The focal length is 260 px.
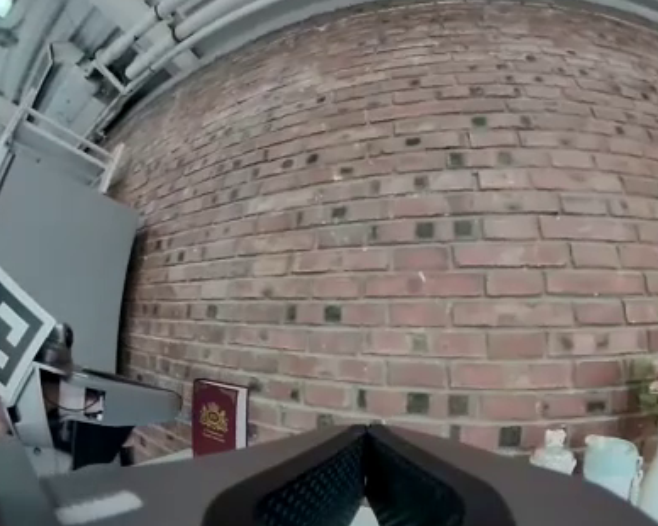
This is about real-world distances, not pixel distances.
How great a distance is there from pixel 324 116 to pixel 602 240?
774 mm

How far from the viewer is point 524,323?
37.4 centimetres

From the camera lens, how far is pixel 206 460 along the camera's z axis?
6.5 cm

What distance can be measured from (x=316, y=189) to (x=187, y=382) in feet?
2.099

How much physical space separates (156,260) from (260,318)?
542mm

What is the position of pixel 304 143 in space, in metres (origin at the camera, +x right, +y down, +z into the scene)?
(-0.075, -0.342, 0.719)

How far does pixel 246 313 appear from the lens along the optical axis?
0.626 meters

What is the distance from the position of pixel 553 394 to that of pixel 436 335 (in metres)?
0.251

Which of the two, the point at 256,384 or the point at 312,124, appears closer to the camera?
the point at 256,384

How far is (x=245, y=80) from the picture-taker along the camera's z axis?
100.6cm

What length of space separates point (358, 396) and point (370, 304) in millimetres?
187

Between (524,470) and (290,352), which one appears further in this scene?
(290,352)

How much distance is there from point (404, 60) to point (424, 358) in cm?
86.7

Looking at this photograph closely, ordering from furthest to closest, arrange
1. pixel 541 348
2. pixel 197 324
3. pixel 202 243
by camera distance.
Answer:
pixel 202 243 → pixel 197 324 → pixel 541 348

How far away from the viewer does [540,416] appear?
30.9cm

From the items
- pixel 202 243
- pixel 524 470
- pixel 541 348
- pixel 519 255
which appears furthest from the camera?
pixel 202 243

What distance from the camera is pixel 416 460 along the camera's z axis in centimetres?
6.3

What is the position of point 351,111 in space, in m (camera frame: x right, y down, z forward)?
(0.054, -0.436, 0.691)

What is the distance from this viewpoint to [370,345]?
0.481m

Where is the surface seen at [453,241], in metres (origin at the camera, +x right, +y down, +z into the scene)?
(0.248, -0.047, 0.477)

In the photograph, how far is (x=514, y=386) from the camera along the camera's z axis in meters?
0.348

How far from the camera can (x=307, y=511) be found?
60 millimetres

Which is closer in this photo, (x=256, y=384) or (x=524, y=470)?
(x=524, y=470)
